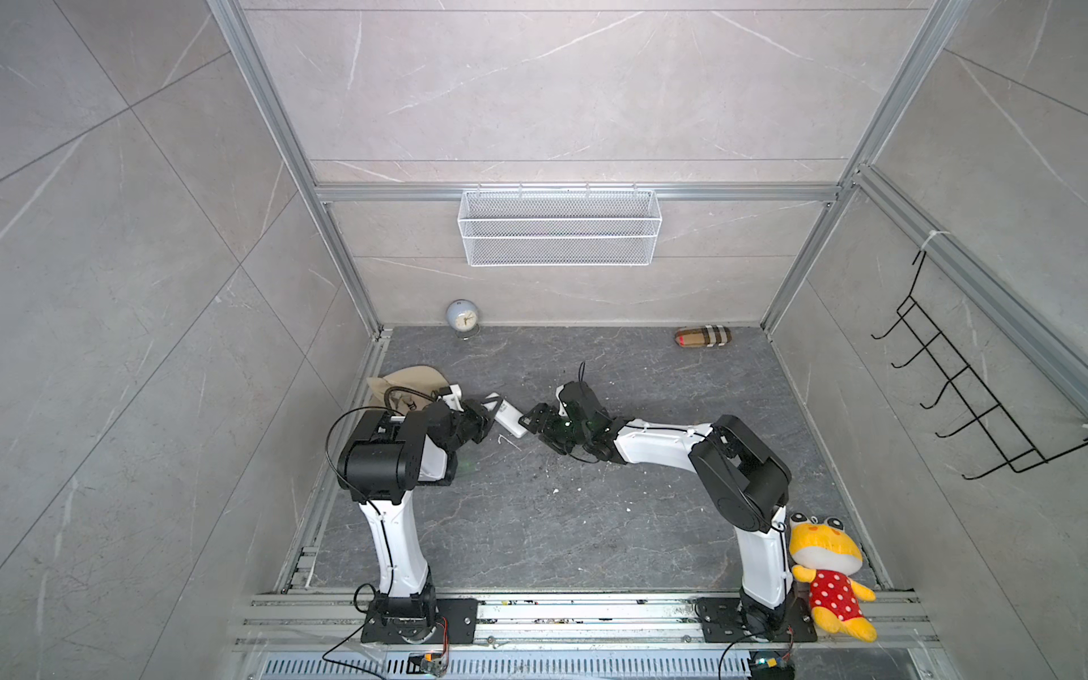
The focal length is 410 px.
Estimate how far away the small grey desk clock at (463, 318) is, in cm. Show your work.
Edges: (456, 298), (470, 339)
Actual size ≈ 12.5 cm
Size in the image = √((470 - 456)² + (339 - 298)²) = 43 px
Distance = focal length × actual size / size in the image = 410 × 12.5 / 43 = 119.2 cm
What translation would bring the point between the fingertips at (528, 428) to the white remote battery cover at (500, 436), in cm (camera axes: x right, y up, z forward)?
-7.2, -3.0, 5.7
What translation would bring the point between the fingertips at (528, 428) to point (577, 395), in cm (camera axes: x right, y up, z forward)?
9.8, 9.0, -19.7
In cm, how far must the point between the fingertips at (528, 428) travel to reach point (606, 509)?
24.3
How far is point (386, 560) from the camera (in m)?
0.606
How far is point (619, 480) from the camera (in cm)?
92.8
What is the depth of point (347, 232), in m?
1.027
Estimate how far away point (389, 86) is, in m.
0.783
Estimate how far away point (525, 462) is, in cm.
95.3
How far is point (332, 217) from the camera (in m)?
0.993
